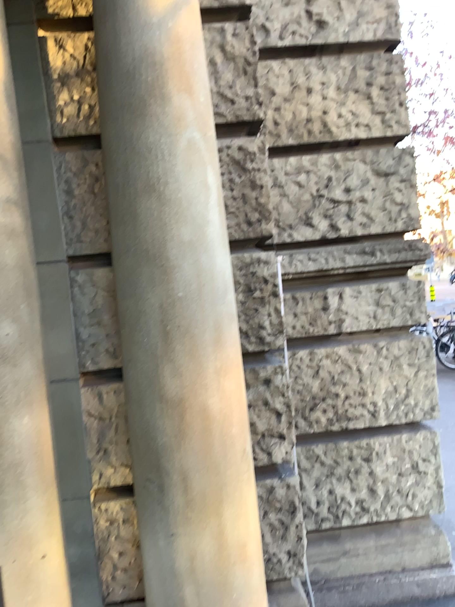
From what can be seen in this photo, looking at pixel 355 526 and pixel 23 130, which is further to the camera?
pixel 355 526

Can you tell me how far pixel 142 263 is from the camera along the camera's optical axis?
1.59 meters

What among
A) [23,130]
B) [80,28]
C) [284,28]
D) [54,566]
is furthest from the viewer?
[284,28]

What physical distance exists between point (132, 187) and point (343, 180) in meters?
1.46

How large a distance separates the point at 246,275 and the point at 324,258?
2.08 feet

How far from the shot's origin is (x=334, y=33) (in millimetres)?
2678

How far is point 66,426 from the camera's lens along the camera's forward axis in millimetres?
2168

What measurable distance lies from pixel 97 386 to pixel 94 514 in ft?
1.84

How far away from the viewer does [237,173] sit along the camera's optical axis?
2252 mm

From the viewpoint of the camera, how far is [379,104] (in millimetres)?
2678

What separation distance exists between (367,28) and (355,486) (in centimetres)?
242

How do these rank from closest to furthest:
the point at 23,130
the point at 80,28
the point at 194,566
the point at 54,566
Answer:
the point at 194,566
the point at 54,566
the point at 23,130
the point at 80,28

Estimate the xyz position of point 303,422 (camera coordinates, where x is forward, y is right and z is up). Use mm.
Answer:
(2688, 408, -664)

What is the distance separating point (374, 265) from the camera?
2676 mm

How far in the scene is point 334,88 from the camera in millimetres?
2674

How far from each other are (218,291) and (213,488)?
2.03ft

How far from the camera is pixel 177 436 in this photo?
5.14ft

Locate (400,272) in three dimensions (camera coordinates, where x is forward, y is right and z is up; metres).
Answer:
(2.73, 0.94, 0.13)

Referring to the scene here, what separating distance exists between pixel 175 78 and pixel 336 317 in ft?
5.05

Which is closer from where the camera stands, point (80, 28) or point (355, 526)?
point (80, 28)

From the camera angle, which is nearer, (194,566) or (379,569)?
(194,566)

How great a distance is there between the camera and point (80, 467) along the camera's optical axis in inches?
85.6

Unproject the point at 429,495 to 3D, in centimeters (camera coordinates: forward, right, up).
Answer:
(273, 109, -107)
